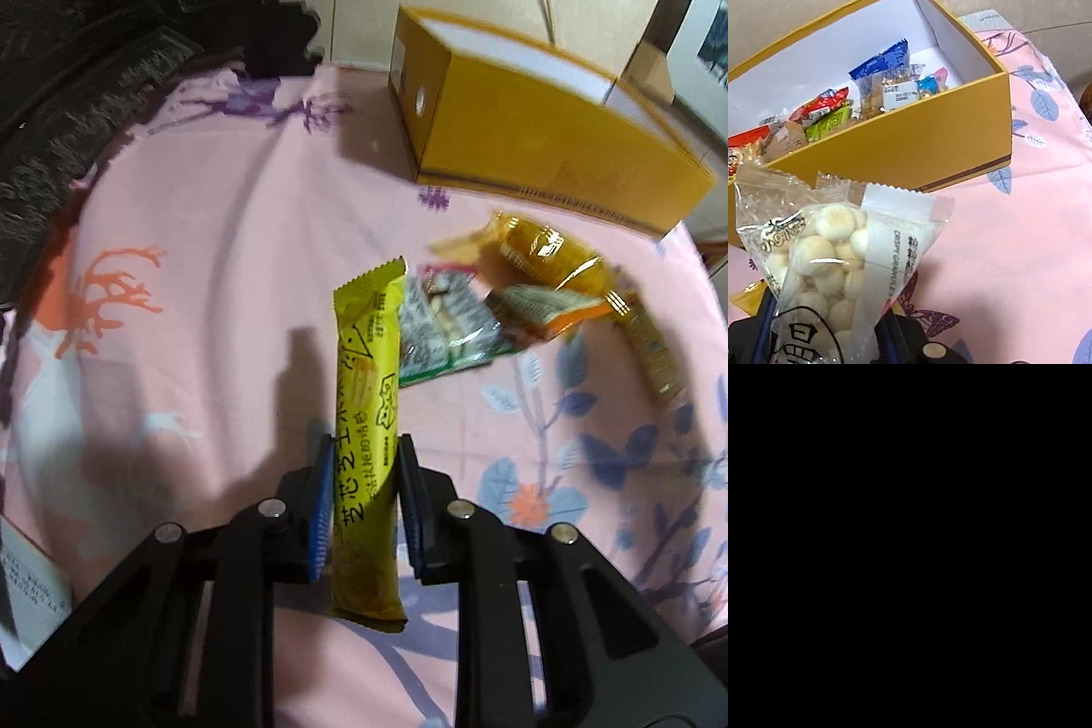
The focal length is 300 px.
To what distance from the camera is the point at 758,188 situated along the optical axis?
0.11 meters

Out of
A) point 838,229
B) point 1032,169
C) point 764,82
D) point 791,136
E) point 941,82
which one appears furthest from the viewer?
point 764,82

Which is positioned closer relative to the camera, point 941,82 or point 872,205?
point 872,205

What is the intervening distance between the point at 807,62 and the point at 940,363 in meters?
0.41

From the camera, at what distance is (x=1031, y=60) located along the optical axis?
14.25 inches

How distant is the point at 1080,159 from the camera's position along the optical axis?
27.8cm

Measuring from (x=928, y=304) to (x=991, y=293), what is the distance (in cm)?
5.7

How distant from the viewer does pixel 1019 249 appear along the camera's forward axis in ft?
0.84

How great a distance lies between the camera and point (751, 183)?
4.19 inches

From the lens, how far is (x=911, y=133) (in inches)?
8.95

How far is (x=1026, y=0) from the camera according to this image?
451mm

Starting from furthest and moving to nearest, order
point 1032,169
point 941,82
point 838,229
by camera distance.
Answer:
point 941,82
point 1032,169
point 838,229

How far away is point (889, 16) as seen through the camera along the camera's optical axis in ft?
1.19

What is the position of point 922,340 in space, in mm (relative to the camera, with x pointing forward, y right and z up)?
(82, 6, -47)

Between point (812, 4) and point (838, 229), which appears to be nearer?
point (838, 229)

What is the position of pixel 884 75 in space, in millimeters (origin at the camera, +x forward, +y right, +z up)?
(286, -21, 105)

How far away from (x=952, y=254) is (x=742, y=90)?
365 mm

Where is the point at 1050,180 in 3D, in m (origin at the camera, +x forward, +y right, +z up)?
(0.278, 0.142, 0.005)

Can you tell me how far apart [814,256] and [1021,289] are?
0.20m

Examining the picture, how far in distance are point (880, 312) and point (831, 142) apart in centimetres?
15.1

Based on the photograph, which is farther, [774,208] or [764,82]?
[764,82]

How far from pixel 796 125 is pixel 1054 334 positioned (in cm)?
36.4

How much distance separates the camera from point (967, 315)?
23.8 cm
